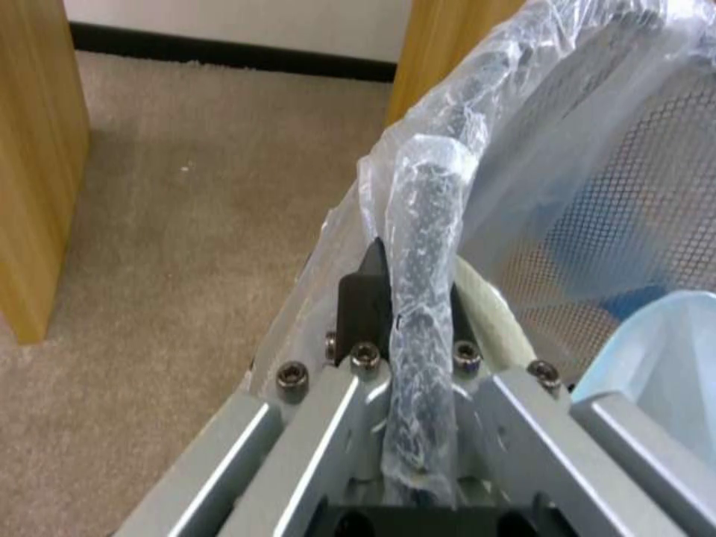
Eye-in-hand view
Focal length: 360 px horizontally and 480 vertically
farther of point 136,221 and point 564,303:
Point 136,221.
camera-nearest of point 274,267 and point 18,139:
Point 18,139.
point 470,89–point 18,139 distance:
18.2in.
